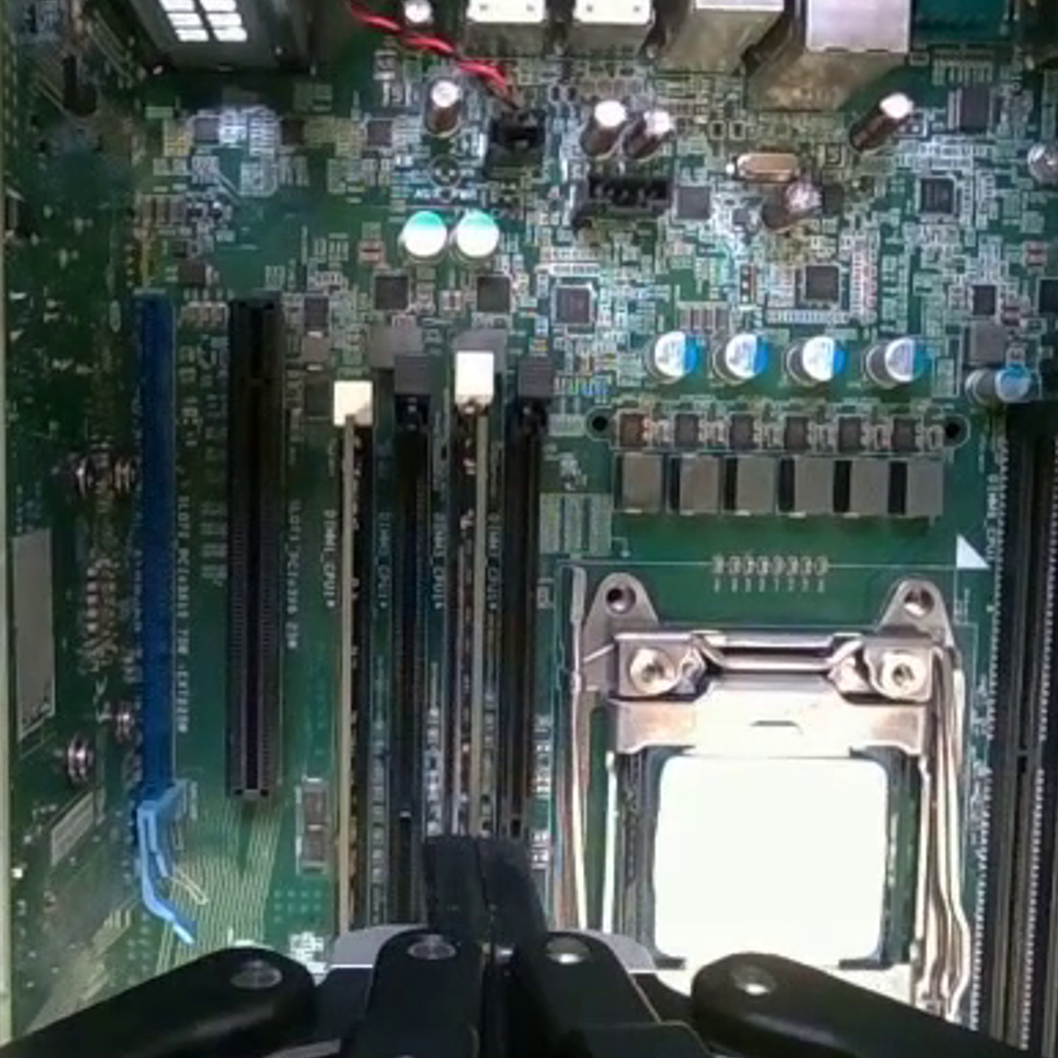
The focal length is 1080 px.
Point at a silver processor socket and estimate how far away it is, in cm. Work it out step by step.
Position in the image: (766, 812)
Edges: (559, 790), (957, 798)
Size in the image = √((957 − 559)² + (798 − 790)²) = 398 px
Actual size ≈ 7.5 cm
Depth = focal length × actual size / size in the image = 1080 × 7.5 / 398 = 20.4 cm
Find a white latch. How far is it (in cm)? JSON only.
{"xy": [472, 374], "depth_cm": 18.1}
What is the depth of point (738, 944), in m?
0.199
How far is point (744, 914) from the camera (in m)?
0.199
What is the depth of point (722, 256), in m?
0.198
